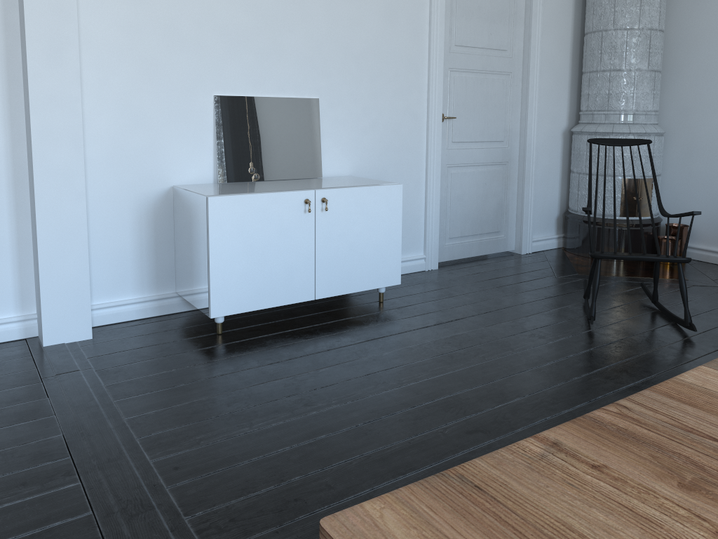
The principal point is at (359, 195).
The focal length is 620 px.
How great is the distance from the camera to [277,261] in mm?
3258

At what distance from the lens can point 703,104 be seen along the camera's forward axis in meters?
4.90

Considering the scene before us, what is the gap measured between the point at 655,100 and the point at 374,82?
238 centimetres

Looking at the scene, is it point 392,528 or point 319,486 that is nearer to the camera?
point 392,528

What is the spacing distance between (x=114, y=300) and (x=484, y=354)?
1.98m

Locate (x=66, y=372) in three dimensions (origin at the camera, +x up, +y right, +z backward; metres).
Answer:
(-0.77, -1.28, -2.70)

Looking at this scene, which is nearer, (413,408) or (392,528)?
(392,528)

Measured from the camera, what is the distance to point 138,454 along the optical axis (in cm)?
206

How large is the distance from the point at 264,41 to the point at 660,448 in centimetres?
329

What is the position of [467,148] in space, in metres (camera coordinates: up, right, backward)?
(0.37, 0.84, -4.78)

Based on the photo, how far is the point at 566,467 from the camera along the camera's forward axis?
738 millimetres

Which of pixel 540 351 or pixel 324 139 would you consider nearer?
pixel 540 351

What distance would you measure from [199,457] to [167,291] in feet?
5.28

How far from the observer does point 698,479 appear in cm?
72

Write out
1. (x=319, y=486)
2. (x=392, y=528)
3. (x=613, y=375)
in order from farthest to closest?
(x=613, y=375) > (x=319, y=486) > (x=392, y=528)

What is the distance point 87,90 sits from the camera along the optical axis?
317cm

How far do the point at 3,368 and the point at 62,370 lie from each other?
11.0 inches

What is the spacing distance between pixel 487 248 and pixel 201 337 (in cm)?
264

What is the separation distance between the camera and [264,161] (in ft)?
12.2

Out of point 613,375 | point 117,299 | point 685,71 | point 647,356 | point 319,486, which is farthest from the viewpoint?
point 685,71

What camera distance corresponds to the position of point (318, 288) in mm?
3422

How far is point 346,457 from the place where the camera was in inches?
81.1

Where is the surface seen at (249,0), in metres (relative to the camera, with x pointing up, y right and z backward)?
(1.14, -0.64, -3.60)
